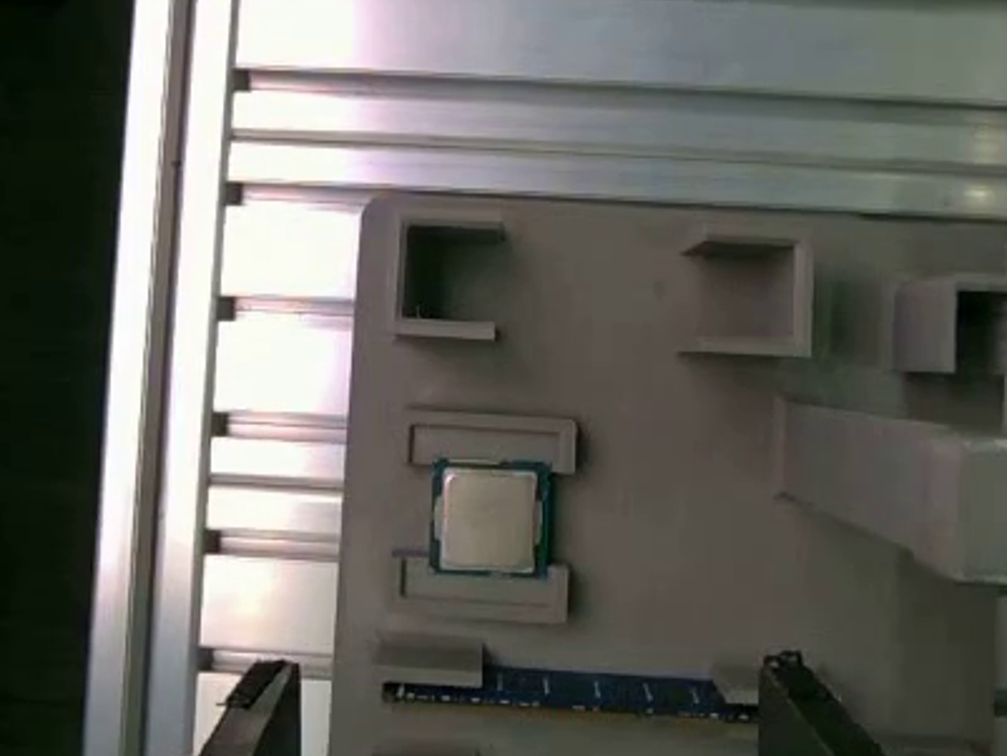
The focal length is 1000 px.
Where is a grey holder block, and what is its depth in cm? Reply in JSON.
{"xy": [983, 506], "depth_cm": 19.1}
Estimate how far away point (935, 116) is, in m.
0.343
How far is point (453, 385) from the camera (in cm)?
33.4
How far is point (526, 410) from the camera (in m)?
0.332
